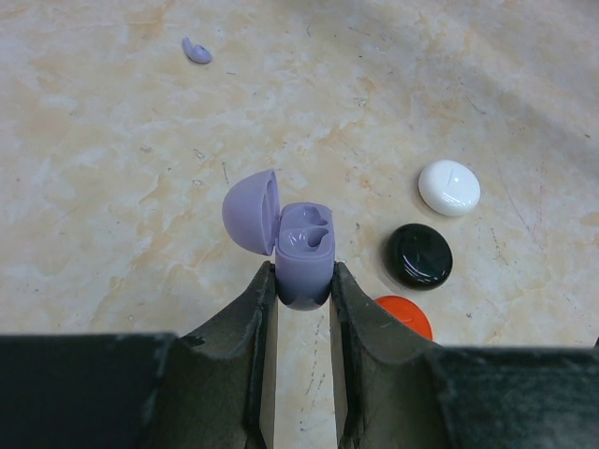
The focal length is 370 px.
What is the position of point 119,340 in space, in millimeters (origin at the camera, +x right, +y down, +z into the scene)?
(-17, 11, 34)

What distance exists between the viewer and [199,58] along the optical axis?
1.025 ft

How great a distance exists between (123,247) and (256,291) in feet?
0.526

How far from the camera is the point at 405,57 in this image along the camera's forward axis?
375mm

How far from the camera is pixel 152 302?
0.223m

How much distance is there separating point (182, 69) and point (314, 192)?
0.518 feet

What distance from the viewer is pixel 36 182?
242 millimetres

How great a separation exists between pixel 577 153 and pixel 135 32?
434 millimetres

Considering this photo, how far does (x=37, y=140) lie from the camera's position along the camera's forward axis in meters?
0.256

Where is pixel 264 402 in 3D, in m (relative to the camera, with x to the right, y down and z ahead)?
(-0.010, 0.046, 0.095)

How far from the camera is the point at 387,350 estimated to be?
0.216 feet

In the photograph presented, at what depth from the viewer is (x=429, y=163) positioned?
0.316 m

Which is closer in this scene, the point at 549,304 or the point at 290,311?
the point at 290,311

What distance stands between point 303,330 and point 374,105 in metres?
0.215

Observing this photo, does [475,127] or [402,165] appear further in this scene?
[475,127]

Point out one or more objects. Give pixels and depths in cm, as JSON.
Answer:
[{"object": "loose lilac earbud", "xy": [197, 51], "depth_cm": 31.1}, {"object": "lilac charging case", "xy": [304, 248], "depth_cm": 11.9}]

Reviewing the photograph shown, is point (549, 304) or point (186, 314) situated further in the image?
point (549, 304)

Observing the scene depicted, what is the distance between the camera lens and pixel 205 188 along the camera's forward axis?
265mm
